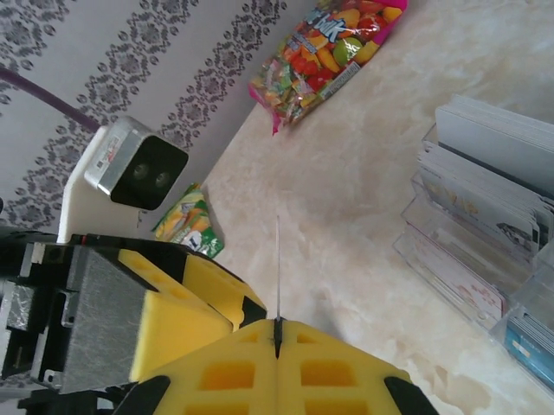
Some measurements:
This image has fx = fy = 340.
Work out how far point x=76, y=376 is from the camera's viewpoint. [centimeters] 13.2cm
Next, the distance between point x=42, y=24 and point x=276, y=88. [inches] 13.7in
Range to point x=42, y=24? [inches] 19.0in
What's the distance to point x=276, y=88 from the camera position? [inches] 21.5in
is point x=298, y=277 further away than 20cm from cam yes
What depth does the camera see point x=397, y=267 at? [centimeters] 32.0cm
